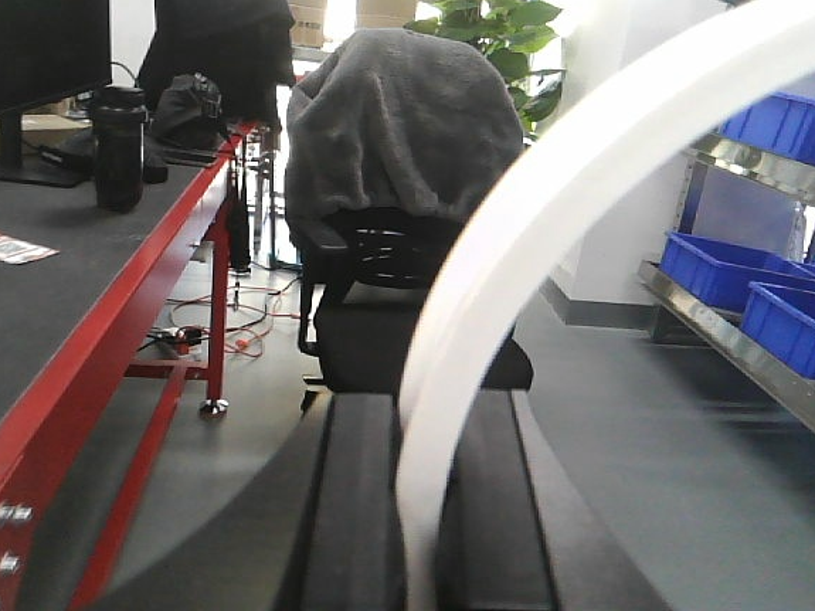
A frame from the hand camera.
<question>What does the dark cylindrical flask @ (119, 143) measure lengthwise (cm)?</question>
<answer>21.0</answer>
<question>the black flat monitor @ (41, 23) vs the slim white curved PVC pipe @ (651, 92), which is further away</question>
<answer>black flat monitor</answer>
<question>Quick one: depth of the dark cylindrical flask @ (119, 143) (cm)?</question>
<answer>117.2</answer>
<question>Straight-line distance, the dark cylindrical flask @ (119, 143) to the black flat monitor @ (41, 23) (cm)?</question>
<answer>27.9</answer>
